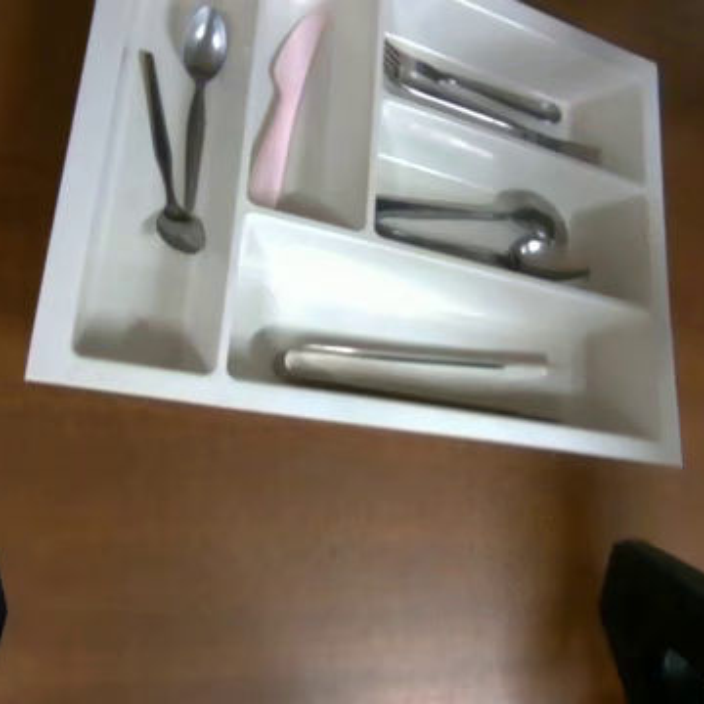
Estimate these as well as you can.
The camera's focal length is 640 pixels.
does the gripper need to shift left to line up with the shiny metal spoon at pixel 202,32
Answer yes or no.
Yes.
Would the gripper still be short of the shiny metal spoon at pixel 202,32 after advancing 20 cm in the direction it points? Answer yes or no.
Yes.
